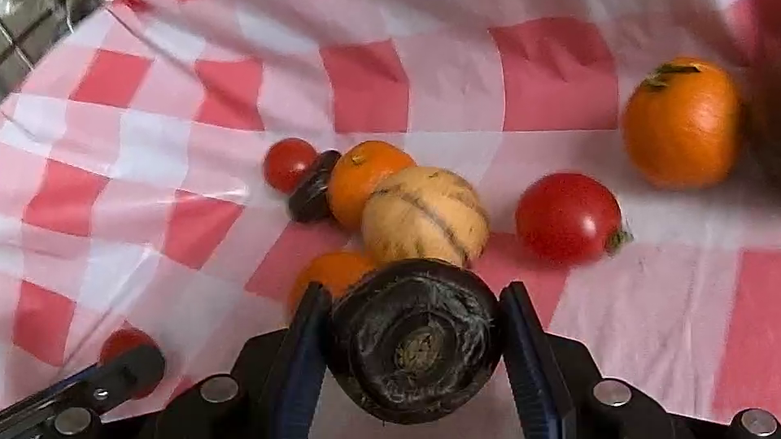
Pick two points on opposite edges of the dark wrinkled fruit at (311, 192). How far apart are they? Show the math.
Actual size ≈ 3.4 cm
Opposite edges: (307, 222), (317, 156)
Apparent size = √((317 - 307)² + (222 - 156)²) = 67 px
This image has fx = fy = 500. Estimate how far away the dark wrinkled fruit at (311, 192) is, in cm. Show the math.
Depth = focal length × actual size / apparent size = 500 × 3.4 / 67 = 25.4 cm
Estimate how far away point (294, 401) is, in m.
0.079
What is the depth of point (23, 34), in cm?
121.8
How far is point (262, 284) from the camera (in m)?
0.248
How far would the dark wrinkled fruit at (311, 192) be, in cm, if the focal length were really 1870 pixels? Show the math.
Depth = focal length × actual size / apparent size = 1870 × 3.4 / 67 = 94.9 cm
